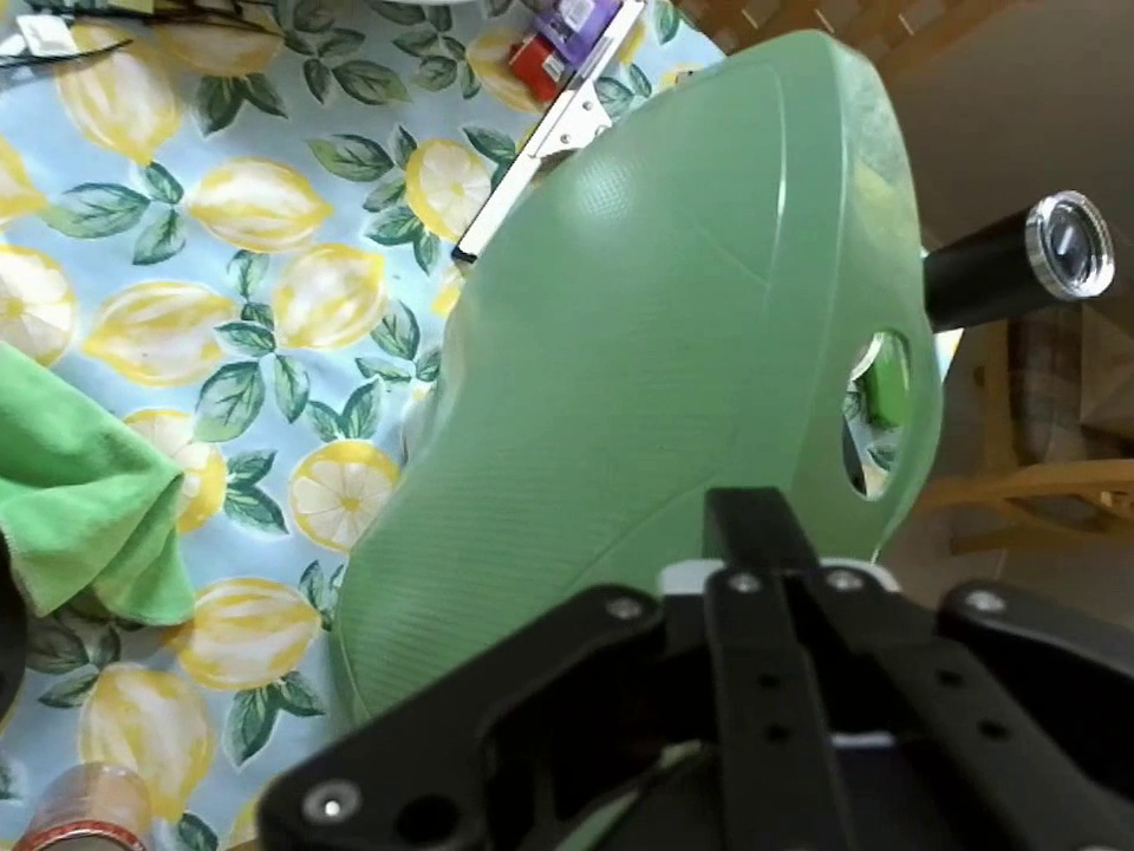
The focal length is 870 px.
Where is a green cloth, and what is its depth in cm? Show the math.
Position in the image: (31, 456)
Endpoints: (14, 576), (128, 428)
Size in the image = sqrt((128 - 14)^2 + (576 - 428)^2) = 187 px
True size ≈ 9.7 cm
Distance from the camera = focal length * true size / size in the image = 870 * 9.7 / 187 = 45.1 cm
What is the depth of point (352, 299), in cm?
59.1
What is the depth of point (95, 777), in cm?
44.2
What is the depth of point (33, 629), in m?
0.480
